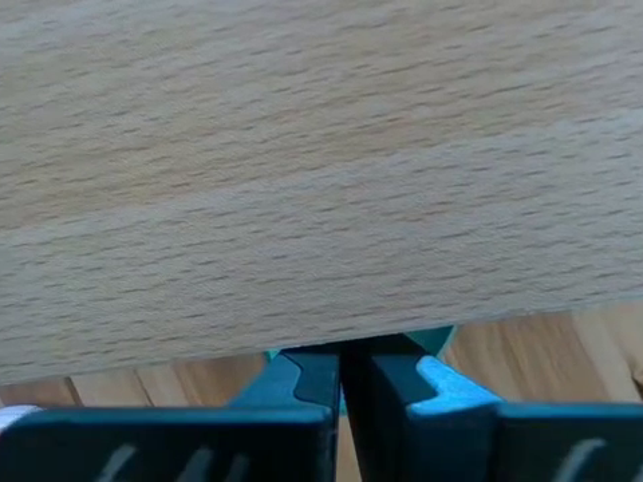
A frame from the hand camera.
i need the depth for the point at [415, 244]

0.075 m.

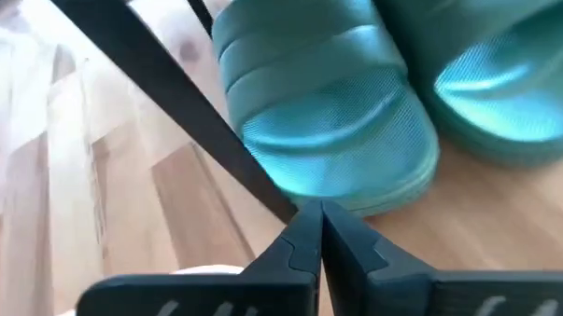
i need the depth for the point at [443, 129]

0.164 m.

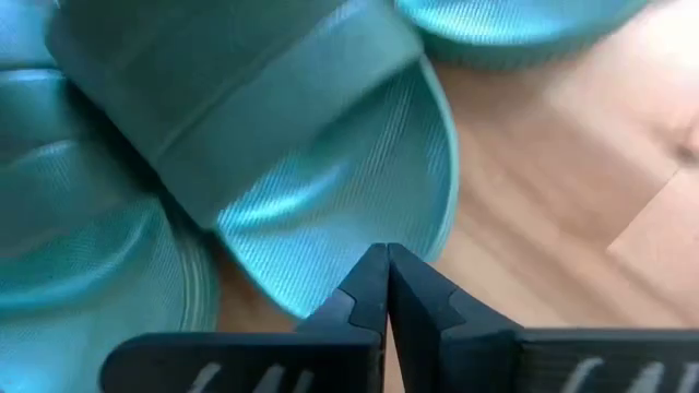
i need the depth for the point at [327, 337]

0.036 m.

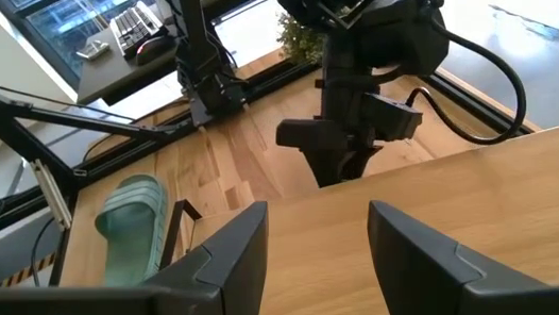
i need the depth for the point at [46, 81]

3.081 m.

